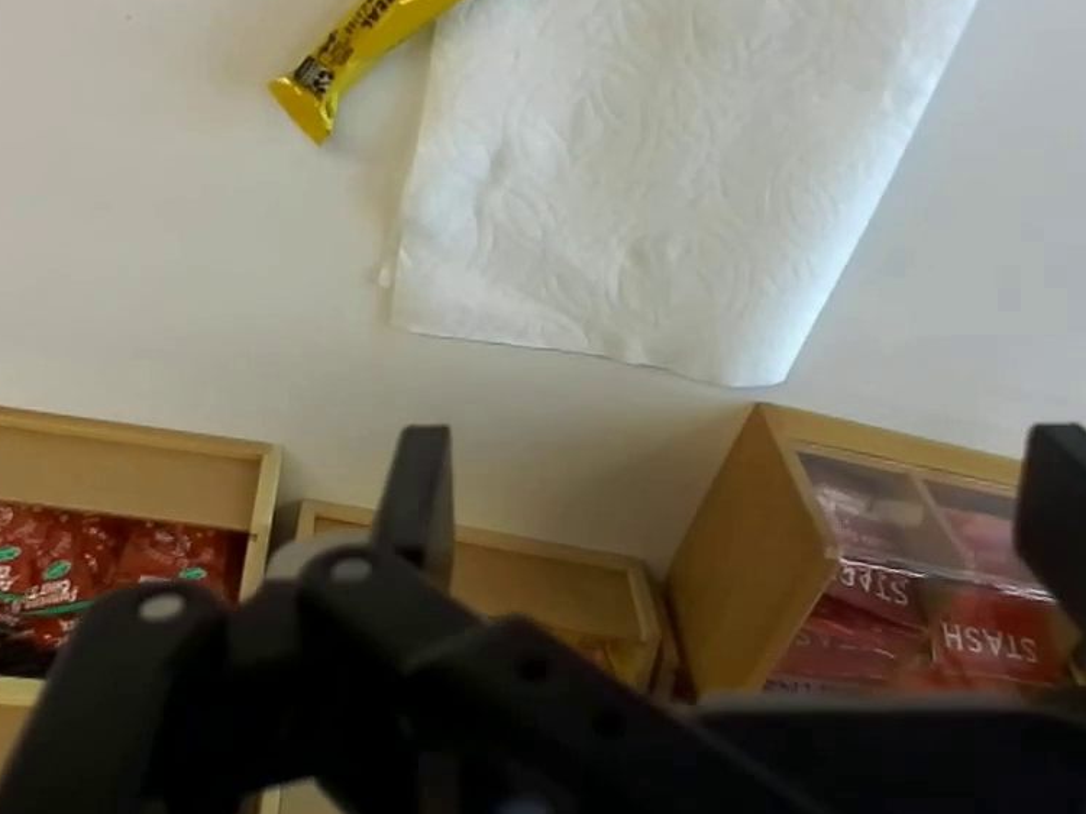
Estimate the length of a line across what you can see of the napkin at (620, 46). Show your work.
True size ≈ 17.8 cm
Endpoints: (446, 16), (927, 99)
Size in the image = √((927 − 446)² + (99 − 16)²) = 488 px
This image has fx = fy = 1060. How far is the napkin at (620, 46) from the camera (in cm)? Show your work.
Depth = focal length × true size ÷ size in the image = 1060 × 17.8 ÷ 488 = 38.7 cm
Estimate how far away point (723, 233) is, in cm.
40.6
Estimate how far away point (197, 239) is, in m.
0.397
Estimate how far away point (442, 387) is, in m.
0.445
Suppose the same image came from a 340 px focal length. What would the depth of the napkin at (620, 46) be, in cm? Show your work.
Depth = focal length × true size ÷ size in the image = 340 × 17.8 ÷ 488 = 12.4 cm
